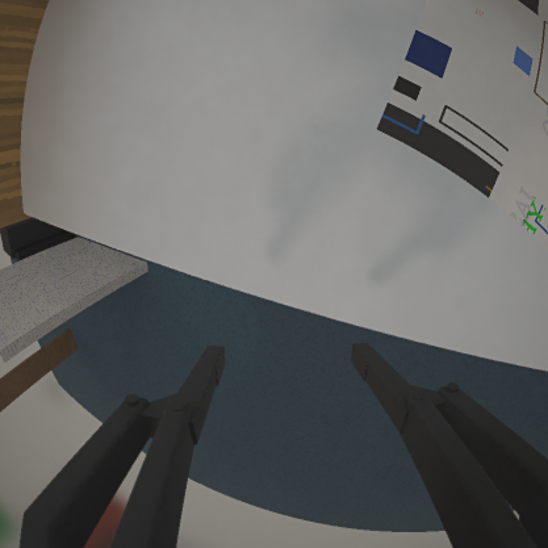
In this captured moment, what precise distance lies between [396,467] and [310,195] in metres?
2.327

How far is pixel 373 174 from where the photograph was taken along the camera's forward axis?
0.427ft

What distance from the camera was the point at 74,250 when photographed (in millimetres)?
1343

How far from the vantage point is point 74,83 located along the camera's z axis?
15.8 cm

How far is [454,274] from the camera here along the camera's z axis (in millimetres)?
135

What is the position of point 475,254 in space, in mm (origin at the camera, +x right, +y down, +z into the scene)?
(126, -12, 126)

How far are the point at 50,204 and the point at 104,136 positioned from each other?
15.1 cm

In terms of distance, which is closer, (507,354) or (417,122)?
(417,122)

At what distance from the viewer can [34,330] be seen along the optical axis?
709mm

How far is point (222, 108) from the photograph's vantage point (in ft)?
0.455

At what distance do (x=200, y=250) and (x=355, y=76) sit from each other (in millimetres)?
156

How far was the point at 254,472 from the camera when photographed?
6.978 ft

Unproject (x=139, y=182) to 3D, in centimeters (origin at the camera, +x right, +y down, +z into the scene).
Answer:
(-10.8, -7.4, 17.8)

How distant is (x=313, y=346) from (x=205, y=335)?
63.9 centimetres

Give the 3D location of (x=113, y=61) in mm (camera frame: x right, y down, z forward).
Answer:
(-143, -189, 140)

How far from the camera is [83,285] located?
1041 millimetres

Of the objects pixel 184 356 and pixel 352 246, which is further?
pixel 184 356

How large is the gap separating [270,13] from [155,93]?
0.101 m

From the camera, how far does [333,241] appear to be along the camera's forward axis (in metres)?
0.153

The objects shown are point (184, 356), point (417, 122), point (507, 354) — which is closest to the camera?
point (417, 122)

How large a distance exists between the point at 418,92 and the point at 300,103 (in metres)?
0.070

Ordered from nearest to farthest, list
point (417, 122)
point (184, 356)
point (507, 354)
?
point (417, 122)
point (507, 354)
point (184, 356)
